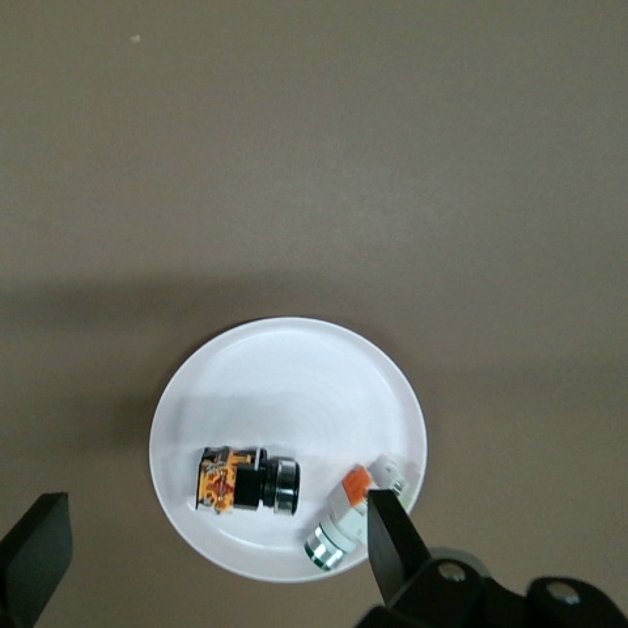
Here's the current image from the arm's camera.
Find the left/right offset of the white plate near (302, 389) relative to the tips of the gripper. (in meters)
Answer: right 0.048 m
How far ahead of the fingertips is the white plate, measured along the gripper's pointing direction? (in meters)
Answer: 0.182 m
